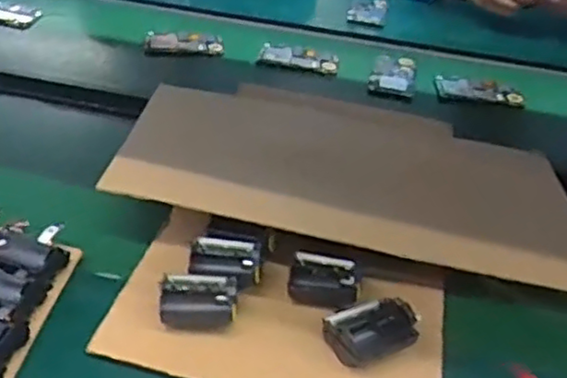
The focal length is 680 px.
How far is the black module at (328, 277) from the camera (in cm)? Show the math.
Edges: (288, 275), (359, 289)
Real span ≈ 7.0 cm
Apparent span = √((359 - 288)² + (289 - 275)²) = 72 px
Distance from the camera = focal length · real span / apparent span = 680 · 7.0 / 72 = 66.1 cm
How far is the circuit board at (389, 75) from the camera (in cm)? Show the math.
Edges: (368, 77), (415, 77)
Real span ≈ 7.3 cm
Apparent span = 415 - 368 = 47 px
Distance from the camera = focal length · real span / apparent span = 680 · 7.3 / 47 = 105.6 cm
